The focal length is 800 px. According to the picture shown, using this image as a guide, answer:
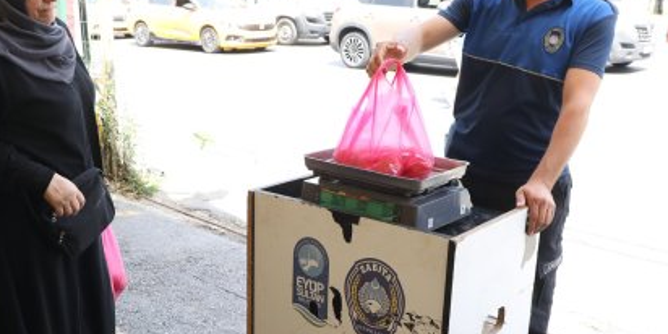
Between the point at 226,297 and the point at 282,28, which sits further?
the point at 282,28

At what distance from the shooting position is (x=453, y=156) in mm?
2633

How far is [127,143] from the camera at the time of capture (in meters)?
5.79

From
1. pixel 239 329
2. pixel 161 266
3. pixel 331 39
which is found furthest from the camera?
pixel 331 39

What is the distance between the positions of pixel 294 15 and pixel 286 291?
15544 mm

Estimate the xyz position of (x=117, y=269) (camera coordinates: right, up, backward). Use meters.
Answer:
(-0.79, -0.38, -2.88)

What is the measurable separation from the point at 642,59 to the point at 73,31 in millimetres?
10733

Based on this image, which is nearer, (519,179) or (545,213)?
(545,213)

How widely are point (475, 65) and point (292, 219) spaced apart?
2.85 ft

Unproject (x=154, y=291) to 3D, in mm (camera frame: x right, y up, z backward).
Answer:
(-901, -623, -3955)

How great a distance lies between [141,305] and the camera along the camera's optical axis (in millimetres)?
3778

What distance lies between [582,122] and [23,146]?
1.59 meters

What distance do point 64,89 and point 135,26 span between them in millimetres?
15762

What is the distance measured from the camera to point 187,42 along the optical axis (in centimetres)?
1738

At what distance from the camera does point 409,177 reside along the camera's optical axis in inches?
76.0

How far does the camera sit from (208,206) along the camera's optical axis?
18.0ft

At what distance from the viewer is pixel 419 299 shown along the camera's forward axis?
187cm

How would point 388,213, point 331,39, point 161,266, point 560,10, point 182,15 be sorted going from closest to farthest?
point 388,213, point 560,10, point 161,266, point 331,39, point 182,15

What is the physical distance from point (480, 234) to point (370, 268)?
0.91ft

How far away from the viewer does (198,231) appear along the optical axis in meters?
4.92

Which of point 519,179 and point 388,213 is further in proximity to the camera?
point 519,179

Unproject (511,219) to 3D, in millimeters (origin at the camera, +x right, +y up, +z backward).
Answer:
(443, -132, -1991)

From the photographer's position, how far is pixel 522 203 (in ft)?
6.90
